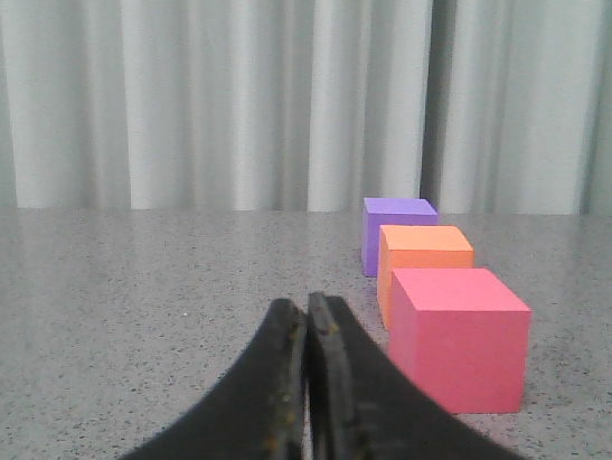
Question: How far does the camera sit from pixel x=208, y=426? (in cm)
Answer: ~7.0 centimetres

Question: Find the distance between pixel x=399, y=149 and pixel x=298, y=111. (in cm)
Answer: ~14.1 centimetres

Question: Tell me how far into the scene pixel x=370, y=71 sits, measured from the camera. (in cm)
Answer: ~69.9 centimetres

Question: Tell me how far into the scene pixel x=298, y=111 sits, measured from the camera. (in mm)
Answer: ~711 millimetres

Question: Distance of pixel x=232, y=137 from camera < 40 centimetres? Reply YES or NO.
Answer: NO

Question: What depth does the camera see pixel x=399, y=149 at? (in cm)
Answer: ~70.8 centimetres

